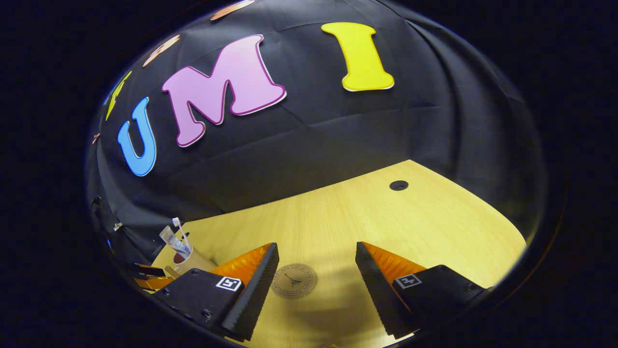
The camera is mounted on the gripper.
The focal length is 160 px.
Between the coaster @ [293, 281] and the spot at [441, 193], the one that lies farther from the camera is the spot at [441, 193].
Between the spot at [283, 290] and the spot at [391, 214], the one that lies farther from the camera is the spot at [391, 214].
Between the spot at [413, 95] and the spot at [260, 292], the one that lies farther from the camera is the spot at [413, 95].
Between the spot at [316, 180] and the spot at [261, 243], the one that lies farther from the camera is the spot at [316, 180].
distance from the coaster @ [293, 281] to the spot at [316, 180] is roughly 34.4 cm
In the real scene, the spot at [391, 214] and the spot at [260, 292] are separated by 30.1 cm, point to point.
